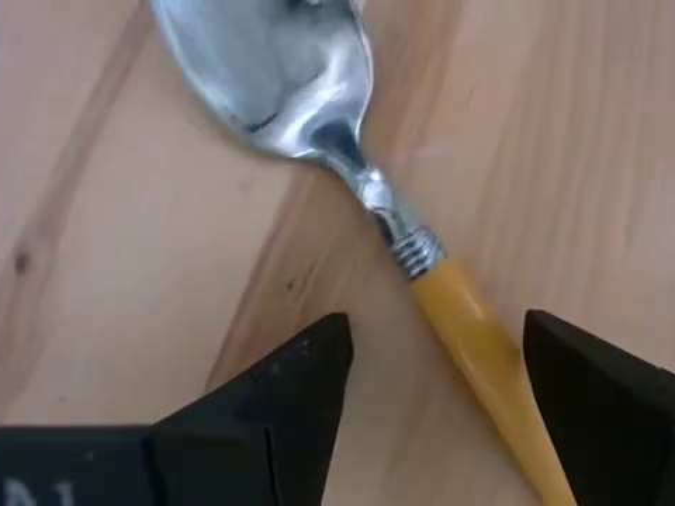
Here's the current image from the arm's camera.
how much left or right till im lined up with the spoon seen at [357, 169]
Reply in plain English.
Taken left-right from the claw, the spoon seen at [357, 169] is located 1.7 centimetres left.
